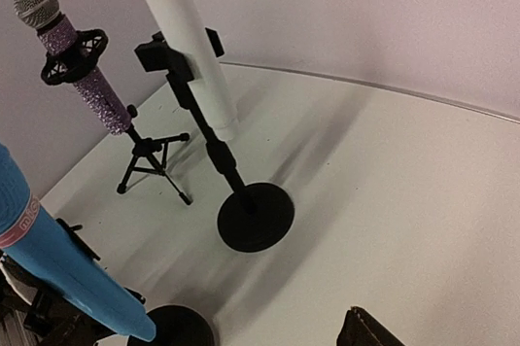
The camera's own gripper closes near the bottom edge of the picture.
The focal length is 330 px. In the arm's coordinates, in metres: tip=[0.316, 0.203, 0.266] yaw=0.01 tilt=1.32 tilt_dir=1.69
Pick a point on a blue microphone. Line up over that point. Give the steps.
Blue microphone: at (21, 223)
Spot straight below the gripper: below the image
Offset right in the image ≈ -0.093 m
Offset up in the image ≈ 0.053 m
Image right, in the arm's axes = (cos(yaw), sin(yaw)) = (cos(0.01), sin(0.01)) = (1.000, 0.010)
Image up, in the arm's axes = (-sin(yaw), cos(yaw)) = (-0.010, 1.000)
Move = offset right × image right + offset up × image up = -0.093 × (1.000, 0.010) + 0.053 × (-0.010, 1.000) = (-0.094, 0.052) m
New position = tip + move = (0.316, 0.203) + (-0.094, 0.052) = (0.222, 0.255) m
Distance to move = √((-0.094)² + 0.052²) = 0.107 m
Lined up before the move (within 0.02 m)? 0.107 ≥ 0.02, so no
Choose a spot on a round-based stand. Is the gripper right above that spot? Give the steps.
Round-based stand: at (254, 216)
Spot straight below the gripper: below the image
Offset right in the image ≈ -0.053 m
Offset up in the image ≈ 0.252 m
Image right, in the arm's axes = (cos(yaw), sin(yaw)) = (cos(0.01), sin(0.01)) = (1.000, 0.010)
Image up, in the arm's axes = (-sin(yaw), cos(yaw)) = (-0.010, 1.000)
Move = offset right × image right + offset up × image up = -0.053 × (1.000, 0.010) + 0.252 × (-0.010, 1.000) = (-0.056, 0.251) m
New position = tip + move = (0.316, 0.203) + (-0.056, 0.251) = (0.260, 0.454) m
Distance to move = √((-0.056)² + 0.251²) = 0.257 m
Lined up (within 0.02 m)? 0.257 ≥ 0.02, so no
